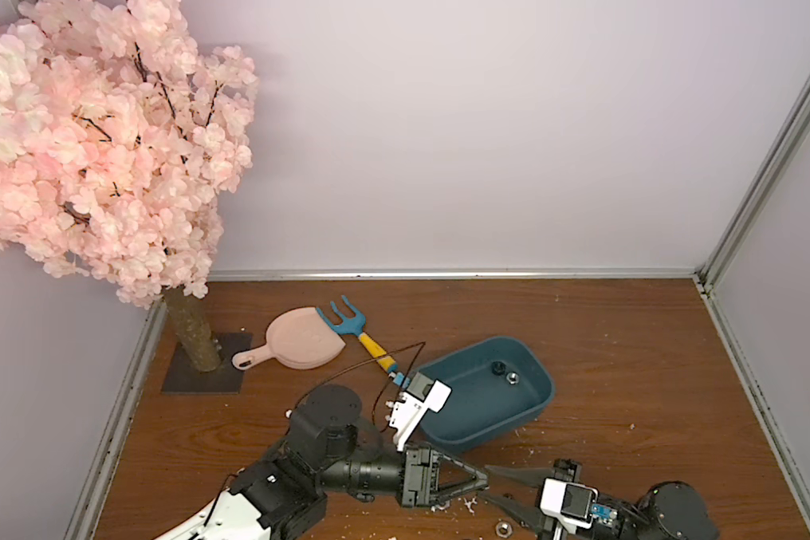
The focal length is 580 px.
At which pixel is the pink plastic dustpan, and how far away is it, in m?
(297, 338), 1.135 m
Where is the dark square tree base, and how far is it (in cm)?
(227, 377), 107.3 cm
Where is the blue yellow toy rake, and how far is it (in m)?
(347, 321), 1.148 m
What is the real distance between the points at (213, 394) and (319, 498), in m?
0.543
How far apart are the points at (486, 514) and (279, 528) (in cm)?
44.4
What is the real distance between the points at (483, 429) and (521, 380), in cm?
16.6
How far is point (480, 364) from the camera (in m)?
1.071
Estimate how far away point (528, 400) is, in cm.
104.0
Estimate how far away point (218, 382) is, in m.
1.074
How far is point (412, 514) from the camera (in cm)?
89.9
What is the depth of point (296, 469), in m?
0.603
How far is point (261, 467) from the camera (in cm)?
60.0
